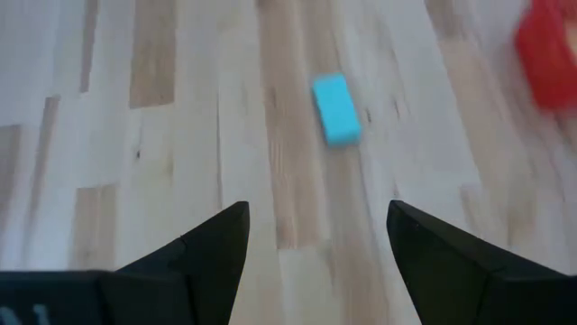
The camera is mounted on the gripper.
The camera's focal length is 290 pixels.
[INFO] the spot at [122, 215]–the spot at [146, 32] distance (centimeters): 19.5
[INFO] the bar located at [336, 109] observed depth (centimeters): 25.5
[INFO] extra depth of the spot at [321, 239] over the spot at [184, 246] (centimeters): 16.7
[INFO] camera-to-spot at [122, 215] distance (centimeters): 25.4
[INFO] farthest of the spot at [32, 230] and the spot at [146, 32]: spot at [146, 32]
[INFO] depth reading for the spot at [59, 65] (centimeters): 30.7
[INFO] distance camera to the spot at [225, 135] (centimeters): 27.1
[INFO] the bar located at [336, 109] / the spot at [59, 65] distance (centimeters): 29.3
